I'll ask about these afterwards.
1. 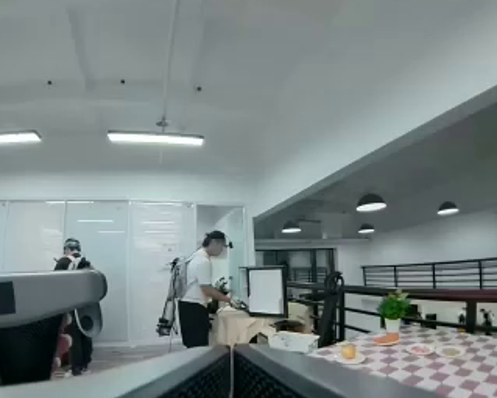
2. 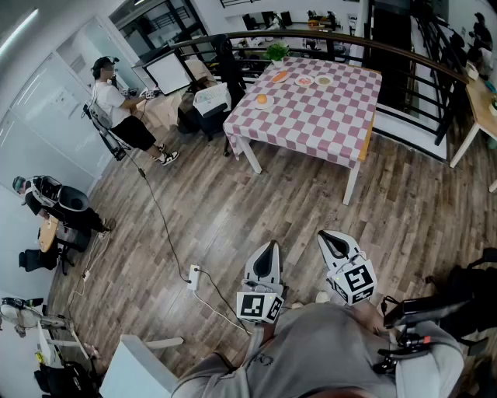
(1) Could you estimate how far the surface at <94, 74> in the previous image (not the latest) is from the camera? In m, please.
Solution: roughly 2.70 metres
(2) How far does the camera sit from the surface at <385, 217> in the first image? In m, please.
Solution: roughly 7.41 metres
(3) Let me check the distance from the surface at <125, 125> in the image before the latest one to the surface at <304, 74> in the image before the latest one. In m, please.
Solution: roughly 2.91 metres
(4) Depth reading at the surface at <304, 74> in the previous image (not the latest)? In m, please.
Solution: roughly 2.99 metres
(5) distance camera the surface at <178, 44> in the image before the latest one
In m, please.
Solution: roughly 2.58 metres
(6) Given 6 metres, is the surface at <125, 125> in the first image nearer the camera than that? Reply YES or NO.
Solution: YES
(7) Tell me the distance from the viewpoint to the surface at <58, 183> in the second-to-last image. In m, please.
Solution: roughly 3.34 metres
